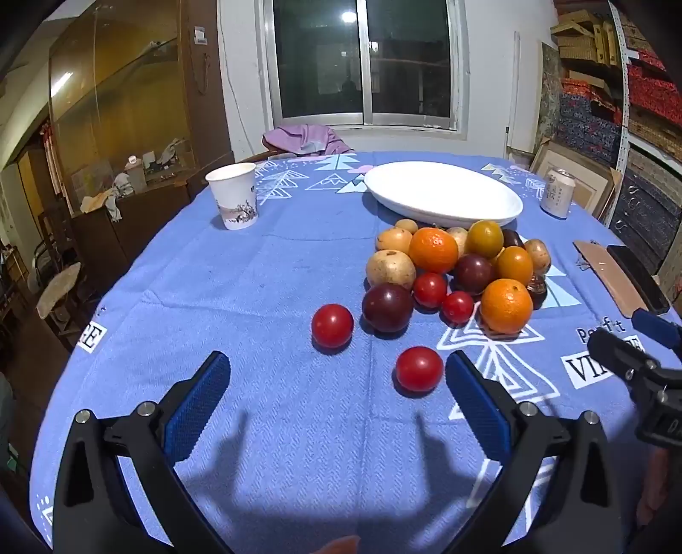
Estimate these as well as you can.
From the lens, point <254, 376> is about 6.8 inches away.
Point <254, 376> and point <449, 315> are 6.2 inches apart.
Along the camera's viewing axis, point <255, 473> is 4.7 inches out.
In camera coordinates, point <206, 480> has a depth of 4.3 inches.
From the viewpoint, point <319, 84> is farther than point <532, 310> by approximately 41.6 inches.
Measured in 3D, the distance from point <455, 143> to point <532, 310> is 58.5 inches.
